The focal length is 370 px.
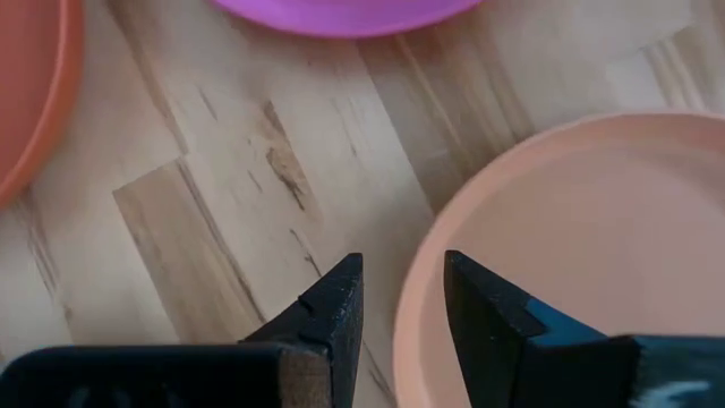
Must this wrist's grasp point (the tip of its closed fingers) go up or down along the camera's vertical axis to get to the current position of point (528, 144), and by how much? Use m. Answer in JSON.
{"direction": "up", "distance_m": 0.043}

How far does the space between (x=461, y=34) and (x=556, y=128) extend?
0.184ft

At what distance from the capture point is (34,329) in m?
0.179

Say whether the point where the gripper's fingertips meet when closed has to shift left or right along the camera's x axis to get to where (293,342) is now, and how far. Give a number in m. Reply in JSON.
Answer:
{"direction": "left", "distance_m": 0.022}

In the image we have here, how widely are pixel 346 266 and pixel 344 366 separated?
0.027m

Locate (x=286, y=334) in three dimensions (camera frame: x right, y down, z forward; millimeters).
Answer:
(-14, 21, 60)

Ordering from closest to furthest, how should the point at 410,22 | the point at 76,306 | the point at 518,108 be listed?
1. the point at 410,22
2. the point at 518,108
3. the point at 76,306

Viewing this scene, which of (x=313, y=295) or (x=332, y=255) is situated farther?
(x=332, y=255)

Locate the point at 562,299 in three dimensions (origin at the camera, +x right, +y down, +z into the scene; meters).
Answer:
(0.083, 0.041, 0.157)

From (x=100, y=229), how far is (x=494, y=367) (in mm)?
185

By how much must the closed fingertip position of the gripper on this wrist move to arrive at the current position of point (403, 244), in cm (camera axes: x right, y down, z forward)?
(0.5, -0.1, 5.3)

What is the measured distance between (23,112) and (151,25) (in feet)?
0.236

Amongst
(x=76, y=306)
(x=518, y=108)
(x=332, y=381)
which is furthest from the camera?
(x=76, y=306)

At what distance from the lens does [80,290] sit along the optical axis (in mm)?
176

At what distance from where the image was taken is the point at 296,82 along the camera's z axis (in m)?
0.163

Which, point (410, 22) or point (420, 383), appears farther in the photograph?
point (420, 383)

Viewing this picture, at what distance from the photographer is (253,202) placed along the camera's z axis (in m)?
0.167

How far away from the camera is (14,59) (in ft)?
0.554

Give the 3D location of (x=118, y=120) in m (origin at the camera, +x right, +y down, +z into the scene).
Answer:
(-0.118, -0.040, 0.171)

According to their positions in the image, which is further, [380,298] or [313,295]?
[380,298]

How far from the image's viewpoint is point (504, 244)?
158mm

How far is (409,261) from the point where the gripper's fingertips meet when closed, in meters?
0.053

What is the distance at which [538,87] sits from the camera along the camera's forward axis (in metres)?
0.154

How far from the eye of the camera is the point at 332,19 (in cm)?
14.9

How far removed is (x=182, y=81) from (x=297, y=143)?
0.201ft

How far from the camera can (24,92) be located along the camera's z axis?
16.9 centimetres

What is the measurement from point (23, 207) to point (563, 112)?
254mm
